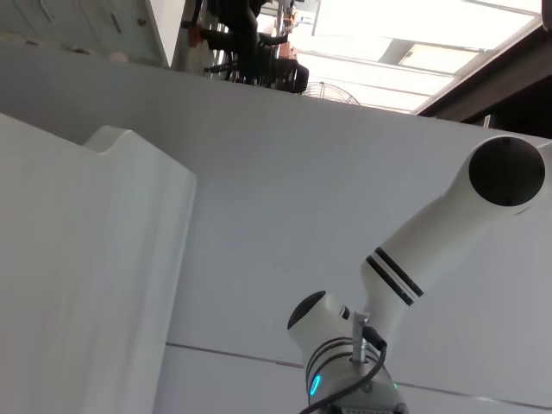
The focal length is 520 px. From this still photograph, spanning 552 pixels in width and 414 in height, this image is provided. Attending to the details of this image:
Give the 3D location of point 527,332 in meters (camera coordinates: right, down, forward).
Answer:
(0.362, 0.183, 0.777)

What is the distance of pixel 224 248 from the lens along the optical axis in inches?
29.83

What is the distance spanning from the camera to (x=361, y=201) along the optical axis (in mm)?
761

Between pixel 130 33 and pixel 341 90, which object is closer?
pixel 130 33

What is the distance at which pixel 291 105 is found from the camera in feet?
2.481

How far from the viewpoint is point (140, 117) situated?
2.435ft

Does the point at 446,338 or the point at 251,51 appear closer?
the point at 446,338

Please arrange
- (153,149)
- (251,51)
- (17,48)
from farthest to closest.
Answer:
(251,51)
(17,48)
(153,149)

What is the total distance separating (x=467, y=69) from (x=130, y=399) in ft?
17.215

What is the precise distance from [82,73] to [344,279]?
1.550 feet

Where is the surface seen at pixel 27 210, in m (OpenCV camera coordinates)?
(-0.113, 0.001, 0.233)

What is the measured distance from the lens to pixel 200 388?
762mm

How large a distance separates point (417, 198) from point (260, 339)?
30.8 centimetres

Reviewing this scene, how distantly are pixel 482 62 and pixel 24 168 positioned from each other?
542.5cm

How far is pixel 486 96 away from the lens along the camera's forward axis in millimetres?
4872

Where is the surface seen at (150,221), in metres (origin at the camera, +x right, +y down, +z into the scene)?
(-0.122, 0.012, 0.485)

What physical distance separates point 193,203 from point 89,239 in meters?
0.428

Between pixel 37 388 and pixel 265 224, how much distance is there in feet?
1.601

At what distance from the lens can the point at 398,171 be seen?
0.760 metres

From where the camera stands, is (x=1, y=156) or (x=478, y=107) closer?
(x=1, y=156)

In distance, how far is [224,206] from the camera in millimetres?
755

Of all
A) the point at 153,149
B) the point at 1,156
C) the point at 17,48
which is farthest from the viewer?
the point at 17,48

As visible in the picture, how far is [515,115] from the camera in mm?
4826
